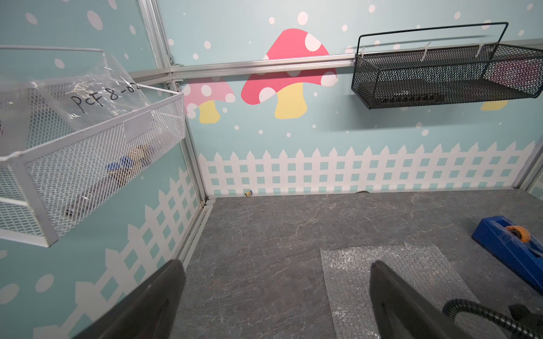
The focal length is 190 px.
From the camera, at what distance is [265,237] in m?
0.552

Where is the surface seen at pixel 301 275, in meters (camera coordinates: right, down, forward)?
(0.065, 0.248, 0.452)

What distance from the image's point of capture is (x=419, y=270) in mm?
446

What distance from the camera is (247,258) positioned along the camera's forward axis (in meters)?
0.498

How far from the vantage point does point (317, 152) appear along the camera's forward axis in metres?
0.671

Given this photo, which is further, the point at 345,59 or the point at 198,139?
the point at 198,139

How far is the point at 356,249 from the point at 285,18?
1.987 feet

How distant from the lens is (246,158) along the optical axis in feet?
2.261

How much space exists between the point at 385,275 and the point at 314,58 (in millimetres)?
551

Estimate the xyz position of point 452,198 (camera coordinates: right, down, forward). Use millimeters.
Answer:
(604, 109, 642)

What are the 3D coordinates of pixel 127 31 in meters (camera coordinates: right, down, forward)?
(-0.331, -0.283, 0.428)

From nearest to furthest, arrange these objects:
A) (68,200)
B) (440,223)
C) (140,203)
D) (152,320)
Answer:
1. (152,320)
2. (68,200)
3. (140,203)
4. (440,223)

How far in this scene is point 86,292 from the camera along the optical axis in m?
0.317

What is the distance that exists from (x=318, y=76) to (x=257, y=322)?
596mm

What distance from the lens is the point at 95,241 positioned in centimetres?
33.5

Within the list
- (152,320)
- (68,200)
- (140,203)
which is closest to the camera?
(152,320)

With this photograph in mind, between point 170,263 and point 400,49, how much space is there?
0.697 metres

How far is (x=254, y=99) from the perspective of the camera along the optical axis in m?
0.596

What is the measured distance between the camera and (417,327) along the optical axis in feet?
0.204

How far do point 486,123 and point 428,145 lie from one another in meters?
0.172

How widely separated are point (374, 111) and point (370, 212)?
1.002 feet

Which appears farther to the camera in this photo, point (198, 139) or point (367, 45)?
point (198, 139)

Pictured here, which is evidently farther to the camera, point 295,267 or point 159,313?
point 295,267
